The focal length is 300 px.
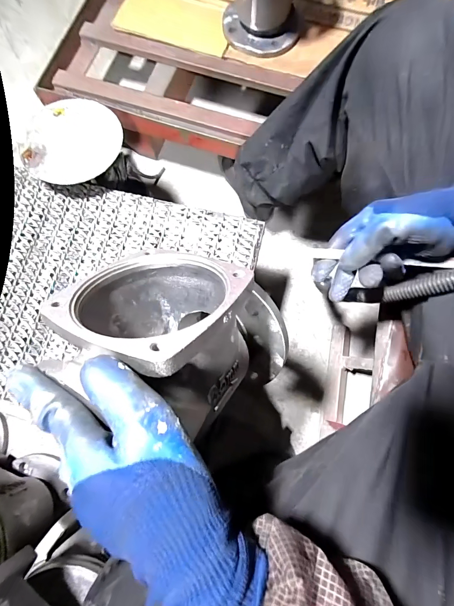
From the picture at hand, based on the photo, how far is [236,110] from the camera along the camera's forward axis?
82.6 centimetres

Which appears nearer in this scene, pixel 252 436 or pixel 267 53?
pixel 252 436

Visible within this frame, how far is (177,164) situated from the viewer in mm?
775

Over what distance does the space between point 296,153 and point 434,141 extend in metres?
0.181

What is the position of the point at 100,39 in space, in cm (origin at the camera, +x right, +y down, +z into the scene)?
(-29.9, -62.5, 71.4)

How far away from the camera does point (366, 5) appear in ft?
2.410

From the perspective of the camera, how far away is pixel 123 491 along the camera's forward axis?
15.8 cm

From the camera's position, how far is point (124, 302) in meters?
0.332

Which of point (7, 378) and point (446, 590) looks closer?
point (446, 590)

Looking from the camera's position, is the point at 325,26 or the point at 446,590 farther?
the point at 325,26

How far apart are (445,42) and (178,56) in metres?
0.603

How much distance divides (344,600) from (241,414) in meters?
0.463

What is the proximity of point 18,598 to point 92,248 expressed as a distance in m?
0.437

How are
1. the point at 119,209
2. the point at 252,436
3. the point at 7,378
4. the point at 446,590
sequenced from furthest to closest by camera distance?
the point at 252,436 > the point at 119,209 > the point at 7,378 > the point at 446,590

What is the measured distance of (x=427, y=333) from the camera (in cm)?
32.4

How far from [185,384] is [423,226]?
0.862ft

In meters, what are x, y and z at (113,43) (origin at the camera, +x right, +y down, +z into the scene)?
(-0.271, -0.617, 0.717)

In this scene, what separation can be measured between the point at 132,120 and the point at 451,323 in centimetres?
67.7

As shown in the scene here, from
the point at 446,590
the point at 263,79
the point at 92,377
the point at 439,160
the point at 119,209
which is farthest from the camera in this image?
the point at 263,79

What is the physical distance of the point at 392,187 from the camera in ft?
1.182

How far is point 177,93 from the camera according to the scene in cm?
79.0

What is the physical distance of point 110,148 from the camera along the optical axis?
0.502 metres

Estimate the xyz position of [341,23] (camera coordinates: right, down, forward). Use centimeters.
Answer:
(27.6, -67.1, 72.5)
